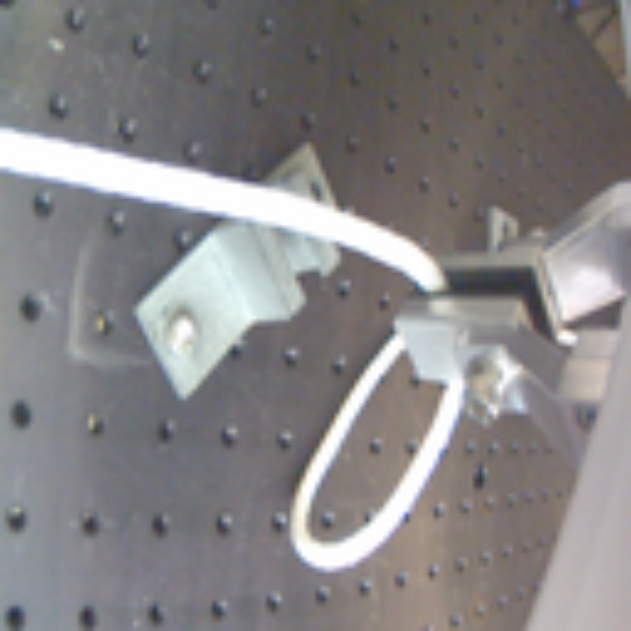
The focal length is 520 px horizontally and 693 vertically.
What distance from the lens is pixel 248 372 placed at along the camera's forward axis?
191mm

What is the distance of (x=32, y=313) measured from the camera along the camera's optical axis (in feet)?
0.483

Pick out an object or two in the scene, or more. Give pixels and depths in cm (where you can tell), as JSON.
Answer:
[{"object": "cable", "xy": [155, 184]}, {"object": "fixture", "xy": [224, 303], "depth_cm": 18.3}]

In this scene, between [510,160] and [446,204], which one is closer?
[446,204]

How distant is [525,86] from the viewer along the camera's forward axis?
1.095 feet

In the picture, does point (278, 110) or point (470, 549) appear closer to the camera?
point (278, 110)

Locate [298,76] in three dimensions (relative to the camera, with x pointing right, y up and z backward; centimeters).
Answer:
(-0.5, 7.6, -21.0)

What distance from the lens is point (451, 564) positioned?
26.3cm

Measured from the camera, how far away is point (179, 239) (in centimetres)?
18.0

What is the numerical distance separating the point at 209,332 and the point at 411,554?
0.447 feet

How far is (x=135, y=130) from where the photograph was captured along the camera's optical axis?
167mm

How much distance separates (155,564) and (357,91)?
0.174 metres

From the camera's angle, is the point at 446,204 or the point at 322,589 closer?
the point at 322,589

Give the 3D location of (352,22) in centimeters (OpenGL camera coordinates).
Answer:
(2.0, 10.5, -23.2)

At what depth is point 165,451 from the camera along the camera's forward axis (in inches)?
6.69

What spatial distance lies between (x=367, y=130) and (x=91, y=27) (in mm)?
128

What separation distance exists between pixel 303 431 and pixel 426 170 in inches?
4.85

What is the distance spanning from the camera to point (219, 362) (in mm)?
184
